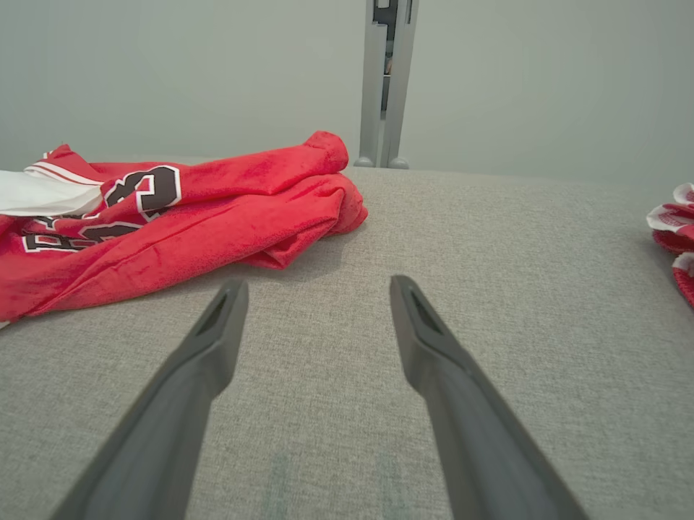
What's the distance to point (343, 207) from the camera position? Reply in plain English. Roughly 25.8 cm.
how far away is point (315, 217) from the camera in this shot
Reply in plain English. 22.7 cm or so.
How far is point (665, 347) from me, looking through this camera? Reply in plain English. Its depth is about 22.5 cm.
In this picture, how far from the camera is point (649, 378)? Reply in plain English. I'd estimate 20.8 cm.
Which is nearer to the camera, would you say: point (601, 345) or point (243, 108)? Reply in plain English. Point (601, 345), I think.
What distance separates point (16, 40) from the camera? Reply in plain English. 61.3 cm or so.
